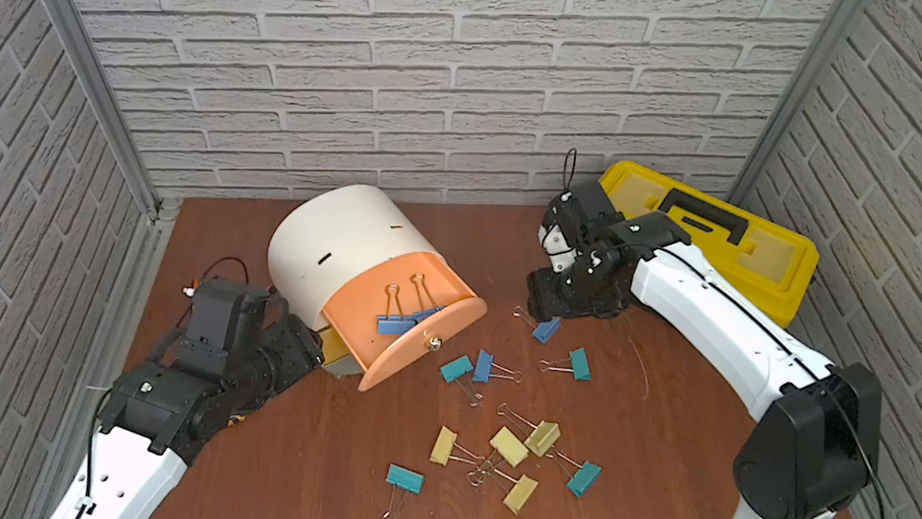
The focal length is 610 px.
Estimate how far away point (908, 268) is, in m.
0.82
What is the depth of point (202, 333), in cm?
53.8
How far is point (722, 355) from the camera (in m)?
0.54
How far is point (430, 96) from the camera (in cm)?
108.1
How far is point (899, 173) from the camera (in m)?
0.84
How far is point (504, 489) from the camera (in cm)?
86.7
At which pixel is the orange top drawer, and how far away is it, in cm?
(355, 315), 84.3 cm
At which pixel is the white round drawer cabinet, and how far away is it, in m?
(337, 233), 0.903 m
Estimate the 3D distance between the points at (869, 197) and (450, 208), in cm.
69.0
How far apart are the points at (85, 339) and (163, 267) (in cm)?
18.2
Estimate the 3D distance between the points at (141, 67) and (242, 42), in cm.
18.6
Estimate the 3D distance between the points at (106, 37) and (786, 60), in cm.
112.2
